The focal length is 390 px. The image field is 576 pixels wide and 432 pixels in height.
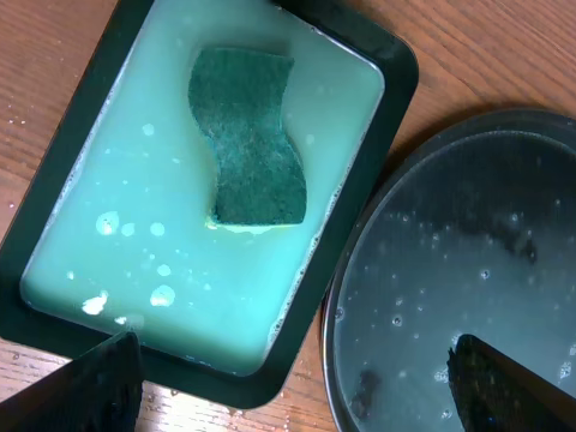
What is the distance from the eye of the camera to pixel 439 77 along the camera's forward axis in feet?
1.043

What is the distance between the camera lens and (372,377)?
0.319 metres

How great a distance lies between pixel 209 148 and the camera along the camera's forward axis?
269 millimetres

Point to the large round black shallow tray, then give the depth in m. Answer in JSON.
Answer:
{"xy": [510, 276], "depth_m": 0.346}

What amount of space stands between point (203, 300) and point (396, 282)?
0.154m

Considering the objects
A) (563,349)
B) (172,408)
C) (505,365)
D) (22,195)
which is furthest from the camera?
(563,349)

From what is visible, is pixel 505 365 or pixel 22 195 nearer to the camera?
pixel 505 365

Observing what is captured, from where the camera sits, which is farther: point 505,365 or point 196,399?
point 196,399

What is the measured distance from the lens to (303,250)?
29.3 centimetres

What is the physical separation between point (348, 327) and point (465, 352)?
0.227m

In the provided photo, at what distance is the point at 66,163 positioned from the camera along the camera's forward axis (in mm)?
247

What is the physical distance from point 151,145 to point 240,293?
0.391ft

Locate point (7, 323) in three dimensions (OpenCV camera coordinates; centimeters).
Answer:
(-16.0, 6.1, 22.4)

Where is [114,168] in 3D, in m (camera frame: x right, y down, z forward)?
(-0.113, -0.031, 0.256)

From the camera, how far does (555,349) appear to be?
364 millimetres

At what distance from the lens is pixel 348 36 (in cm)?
27.9

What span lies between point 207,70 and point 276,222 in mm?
105

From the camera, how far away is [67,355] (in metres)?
0.238
